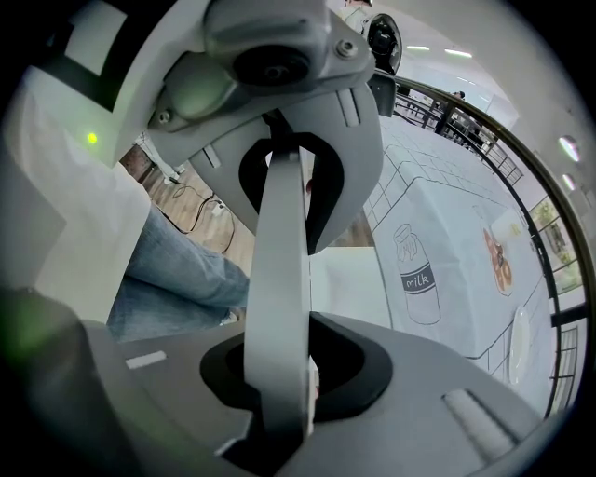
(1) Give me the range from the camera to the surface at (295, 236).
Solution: The depth is 64 mm.
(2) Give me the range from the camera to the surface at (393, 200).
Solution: The depth is 270 mm.
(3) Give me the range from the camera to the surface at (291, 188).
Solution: The depth is 81 mm.
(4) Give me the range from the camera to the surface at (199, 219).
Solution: The depth is 1074 mm.
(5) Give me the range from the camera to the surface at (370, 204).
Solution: The depth is 373 mm.
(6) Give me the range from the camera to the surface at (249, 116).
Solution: The depth is 45 mm.
